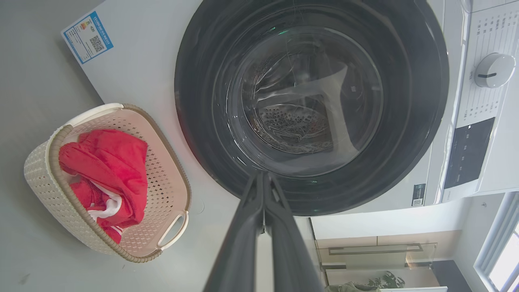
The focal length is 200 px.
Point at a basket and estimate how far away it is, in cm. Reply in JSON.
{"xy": [141, 246], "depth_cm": 37.6}
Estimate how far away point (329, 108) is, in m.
0.393
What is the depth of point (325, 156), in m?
0.422
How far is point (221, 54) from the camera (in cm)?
32.2
